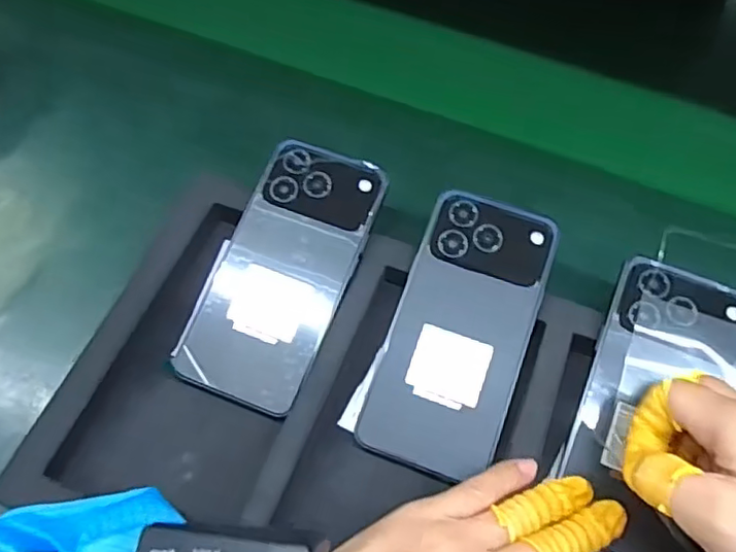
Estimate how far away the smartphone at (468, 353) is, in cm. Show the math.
Edge pixels: (500, 203), (417, 468)
Physical span across the view ≈ 15.8 cm
Apparent span = √((500 - 417)² + (468 - 203)²) = 278 px
Focal length ≈ 620 px
Depth = focal length · physical span / apparent span = 620 · 15.8 / 278 = 35.2 cm
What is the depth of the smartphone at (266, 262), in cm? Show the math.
Edge pixels: (335, 152), (222, 395)
Physical span across the view ≈ 15.8 cm
Apparent span = √((335 - 222)² + (395 - 152)²) = 268 px
Depth = focal length · physical span / apparent span = 620 · 15.8 / 268 = 36.6 cm
